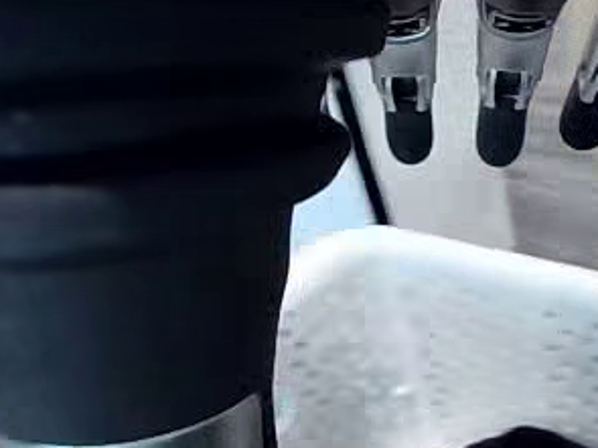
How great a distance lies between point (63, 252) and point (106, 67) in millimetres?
20

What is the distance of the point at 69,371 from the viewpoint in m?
0.066

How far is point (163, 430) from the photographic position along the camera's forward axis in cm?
6.9

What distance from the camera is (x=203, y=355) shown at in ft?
0.222

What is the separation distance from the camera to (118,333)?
0.065 m

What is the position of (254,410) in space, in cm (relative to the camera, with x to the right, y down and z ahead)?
(-0.5, 2.2, 7.2)

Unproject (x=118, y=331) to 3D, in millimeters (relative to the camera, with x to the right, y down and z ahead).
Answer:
(-18, 11, 65)

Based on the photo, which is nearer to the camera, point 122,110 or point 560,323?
point 122,110

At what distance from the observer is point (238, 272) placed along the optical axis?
6.5cm

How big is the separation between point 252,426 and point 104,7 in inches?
1.84

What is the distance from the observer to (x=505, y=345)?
10.60 inches

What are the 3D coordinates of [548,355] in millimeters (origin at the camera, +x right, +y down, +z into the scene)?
(114, 60, 260)

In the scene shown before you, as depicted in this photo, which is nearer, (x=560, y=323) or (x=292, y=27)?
(x=292, y=27)

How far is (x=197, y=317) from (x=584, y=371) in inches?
9.25

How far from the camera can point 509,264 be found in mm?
233

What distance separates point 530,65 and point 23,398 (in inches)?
5.65

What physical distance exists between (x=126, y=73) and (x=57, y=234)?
0.018 meters

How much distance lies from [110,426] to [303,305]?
18.5 cm

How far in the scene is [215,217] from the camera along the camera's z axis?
0.198ft

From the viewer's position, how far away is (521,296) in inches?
10.08
